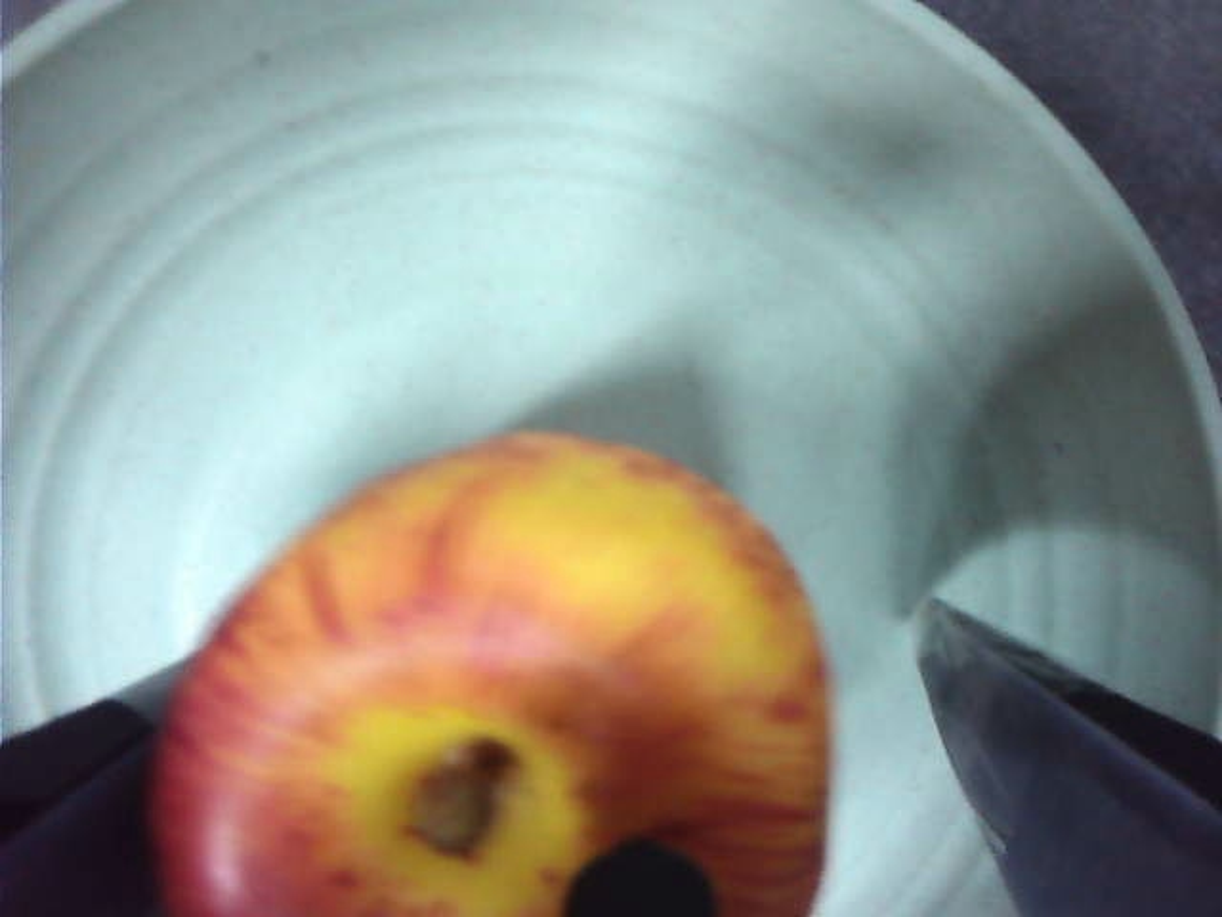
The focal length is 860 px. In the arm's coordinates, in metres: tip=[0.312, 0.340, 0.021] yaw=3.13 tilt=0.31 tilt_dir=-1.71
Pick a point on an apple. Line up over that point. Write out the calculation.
Apple: at (537, 658)
Spot straight below the gripper: (625, 622)
Gap right in the image ≈ -0.010 m
Gap up in the image ≈ 0.014 m, ignoring height (the point only appears below the landing spot because of the viewpoint)
Image right, in the arm's axes = (cos(yaw), sin(yaw)) = (cos(3.13), sin(3.13)) = (-1.000, 0.012)
Image up, in the arm's axes = (-sin(yaw), cos(yaw)) = (-0.012, -1.000)
Move = gap right × image right + gap up × image up = -0.010 × (-1.000, 0.012) + 0.014 × (-0.012, -1.000) = (0.010, -0.014) m
Target = tip + move = (0.312, 0.340) + (0.010, -0.014) = (0.322, 0.326) m
Distance to move = √(0.010² + (-0.014)²) = 0.017 m
Lined up before moving (within 0.02 m)? 0.017 < 0.02, so yes
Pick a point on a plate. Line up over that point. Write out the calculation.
Plate: at (774, 243)
Spot straight below the gripper: (625, 622)
Gap right in the image ≈ 0.019 m
Gap up in the image ≈ 0.057 m
Image right, in the arm's axes = (cos(yaw), sin(yaw)) = (cos(3.13), sin(3.13)) = (-1.000, 0.012)
Image up, in the arm's axes = (-sin(yaw), cos(yaw)) = (-0.012, -1.000)
Move = gap right × image right + gap up × image up = 0.019 × (-1.000, 0.012) + 0.057 × (-0.012, -1.000) = (-0.020, -0.057) m
Target = tip + move = (0.312, 0.340) + (-0.020, -0.057) = (0.292, 0.283) m
Distance to move = √((-0.020)² + (-0.057)²) = 0.060 m
Lined up before moving (within 0.02 m)? 0.060 ≥ 0.02, so no
